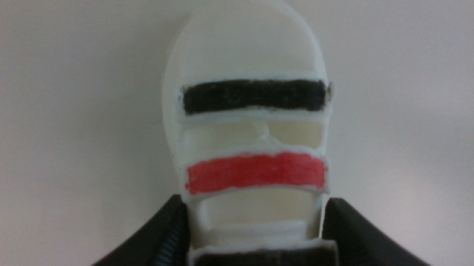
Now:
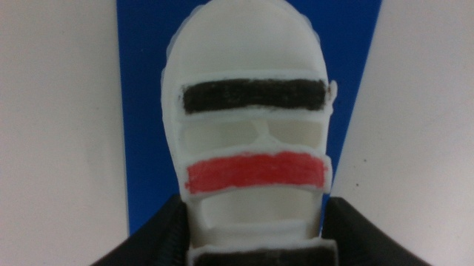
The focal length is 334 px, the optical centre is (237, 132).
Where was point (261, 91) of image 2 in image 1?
moved
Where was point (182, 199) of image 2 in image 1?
on the gripper
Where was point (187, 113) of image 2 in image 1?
moved
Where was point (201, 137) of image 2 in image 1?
moved
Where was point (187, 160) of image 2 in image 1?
moved
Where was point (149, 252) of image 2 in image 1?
on the gripper
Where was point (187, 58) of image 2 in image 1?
moved
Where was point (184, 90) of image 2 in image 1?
moved
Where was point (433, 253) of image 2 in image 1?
out of view
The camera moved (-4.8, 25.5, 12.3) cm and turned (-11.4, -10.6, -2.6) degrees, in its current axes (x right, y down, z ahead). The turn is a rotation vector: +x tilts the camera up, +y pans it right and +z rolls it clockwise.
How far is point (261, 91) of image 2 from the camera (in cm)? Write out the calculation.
Match in image 1: it moved, so can't triangulate
Depth by eye ≈ 10.6 cm
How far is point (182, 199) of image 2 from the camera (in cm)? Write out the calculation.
Match in image 1: it moves with the camera, so can't triangulate
Depth by eye ≈ 11.0 cm
